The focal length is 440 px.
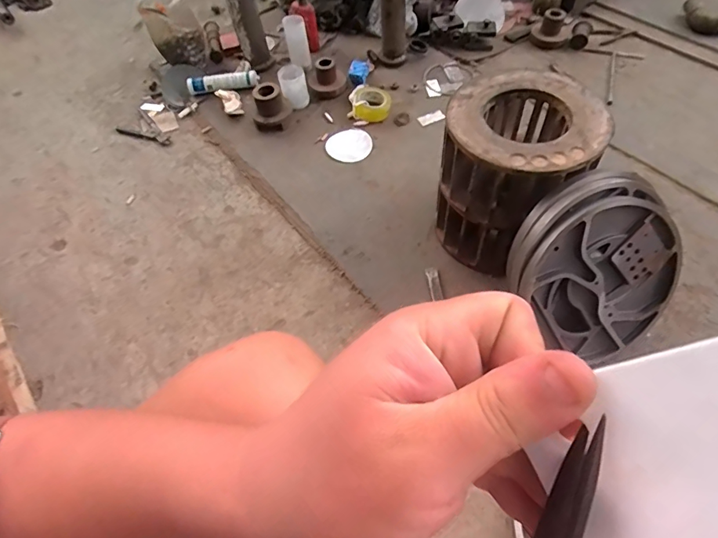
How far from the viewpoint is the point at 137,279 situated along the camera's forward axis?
1.106 metres

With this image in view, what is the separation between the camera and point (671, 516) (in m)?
0.134

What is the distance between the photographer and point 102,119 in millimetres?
1480

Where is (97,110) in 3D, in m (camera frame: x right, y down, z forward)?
(-0.869, -0.526, 1.472)

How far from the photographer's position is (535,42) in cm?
154.0

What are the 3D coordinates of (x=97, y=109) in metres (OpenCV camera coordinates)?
(-0.872, -0.533, 1.480)

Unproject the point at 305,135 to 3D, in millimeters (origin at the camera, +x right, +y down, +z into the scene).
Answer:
(-160, -399, 1326)

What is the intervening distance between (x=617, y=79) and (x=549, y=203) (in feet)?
3.098

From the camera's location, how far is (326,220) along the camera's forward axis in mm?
1160

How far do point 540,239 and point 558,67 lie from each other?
37.85 inches

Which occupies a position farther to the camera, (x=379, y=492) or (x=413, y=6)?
(x=413, y=6)

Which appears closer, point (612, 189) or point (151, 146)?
point (612, 189)

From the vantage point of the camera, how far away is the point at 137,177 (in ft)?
4.188

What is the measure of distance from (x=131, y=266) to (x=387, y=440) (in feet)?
3.748

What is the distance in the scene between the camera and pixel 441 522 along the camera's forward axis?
143 millimetres

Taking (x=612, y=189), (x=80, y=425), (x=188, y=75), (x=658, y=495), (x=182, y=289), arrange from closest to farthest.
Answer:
(x=658, y=495), (x=80, y=425), (x=612, y=189), (x=182, y=289), (x=188, y=75)

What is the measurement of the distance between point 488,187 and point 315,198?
1.699 feet

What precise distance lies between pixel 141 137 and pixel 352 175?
2.315 feet

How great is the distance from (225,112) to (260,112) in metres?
0.134

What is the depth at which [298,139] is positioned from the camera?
132.3 centimetres

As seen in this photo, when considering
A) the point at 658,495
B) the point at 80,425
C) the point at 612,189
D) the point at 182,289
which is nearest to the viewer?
the point at 658,495

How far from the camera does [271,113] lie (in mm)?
1317

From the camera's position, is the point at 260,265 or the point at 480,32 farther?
the point at 480,32
